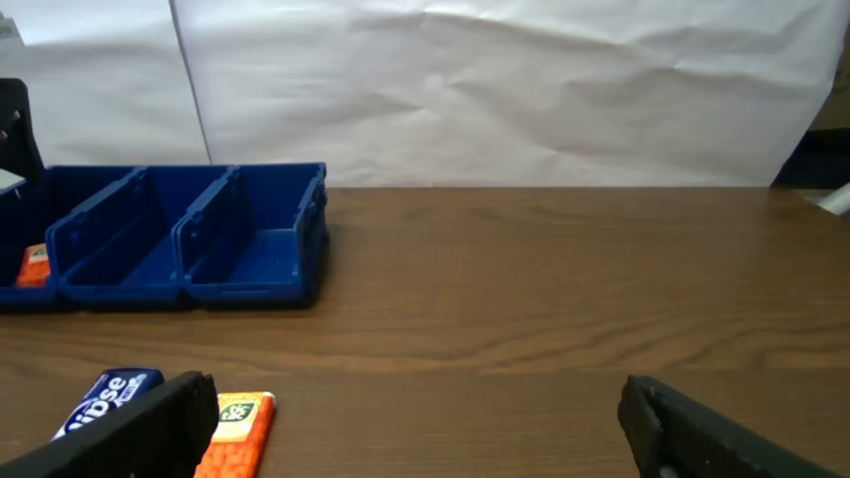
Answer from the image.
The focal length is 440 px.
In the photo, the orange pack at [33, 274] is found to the left of the gripper.
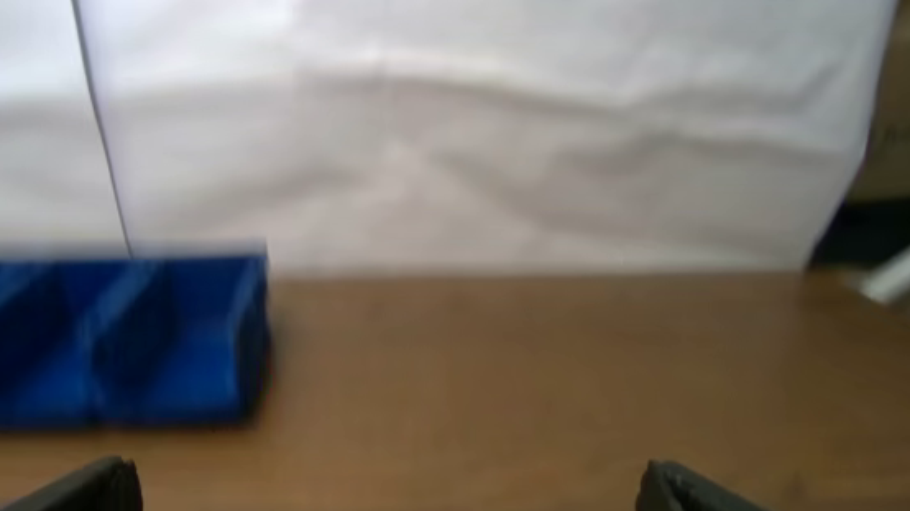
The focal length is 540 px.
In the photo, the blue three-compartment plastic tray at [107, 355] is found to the left of the gripper.
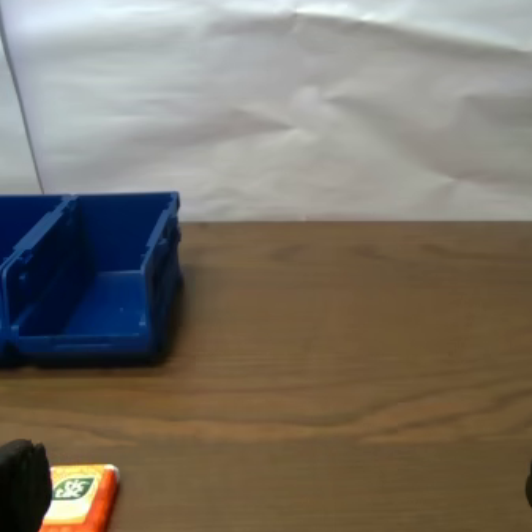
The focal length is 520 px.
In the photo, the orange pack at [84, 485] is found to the left of the gripper.
